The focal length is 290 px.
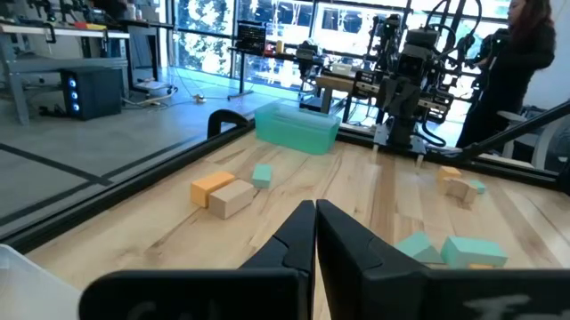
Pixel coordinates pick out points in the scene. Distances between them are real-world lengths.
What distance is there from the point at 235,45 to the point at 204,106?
3.507 feet

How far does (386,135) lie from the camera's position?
749 mm

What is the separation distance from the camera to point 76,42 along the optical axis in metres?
3.138

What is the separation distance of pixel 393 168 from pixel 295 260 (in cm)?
61.2

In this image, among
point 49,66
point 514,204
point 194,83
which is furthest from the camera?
point 194,83

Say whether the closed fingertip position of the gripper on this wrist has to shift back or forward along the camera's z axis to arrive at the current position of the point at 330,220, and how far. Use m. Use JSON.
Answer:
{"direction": "back", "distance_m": 0.024}

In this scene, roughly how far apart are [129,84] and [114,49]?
53.8cm

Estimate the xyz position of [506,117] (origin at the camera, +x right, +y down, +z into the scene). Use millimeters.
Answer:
(1495, -312, 1956)

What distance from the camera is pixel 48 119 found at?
2.873 metres

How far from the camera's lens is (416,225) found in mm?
434

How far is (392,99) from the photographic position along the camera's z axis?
0.524 m

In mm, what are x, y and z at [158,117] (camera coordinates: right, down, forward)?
(-1537, -539, 3404)

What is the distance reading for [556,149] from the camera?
178.8 cm

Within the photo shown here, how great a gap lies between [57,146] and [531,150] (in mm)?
3543

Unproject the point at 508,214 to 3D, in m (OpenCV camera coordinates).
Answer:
(0.387, 0.091, 0.502)

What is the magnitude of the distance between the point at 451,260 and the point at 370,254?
0.353 meters

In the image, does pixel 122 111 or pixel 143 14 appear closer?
pixel 122 111

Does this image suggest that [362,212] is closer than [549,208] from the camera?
Yes

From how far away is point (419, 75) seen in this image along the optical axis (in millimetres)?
525

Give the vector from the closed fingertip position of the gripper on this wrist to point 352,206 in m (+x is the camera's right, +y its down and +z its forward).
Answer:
(0.092, 0.050, 0.350)

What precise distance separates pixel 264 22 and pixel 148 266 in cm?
442.3

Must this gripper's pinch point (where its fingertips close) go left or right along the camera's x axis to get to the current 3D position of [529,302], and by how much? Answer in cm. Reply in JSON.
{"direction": "right", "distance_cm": 2.0}

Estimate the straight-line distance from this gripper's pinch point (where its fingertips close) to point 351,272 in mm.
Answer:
46

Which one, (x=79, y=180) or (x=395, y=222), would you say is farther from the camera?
(x=79, y=180)

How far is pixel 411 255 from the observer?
0.351 metres

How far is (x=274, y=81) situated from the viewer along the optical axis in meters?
4.767

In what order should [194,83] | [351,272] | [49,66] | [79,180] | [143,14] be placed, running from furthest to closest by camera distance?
[194,83] → [143,14] → [49,66] → [79,180] → [351,272]
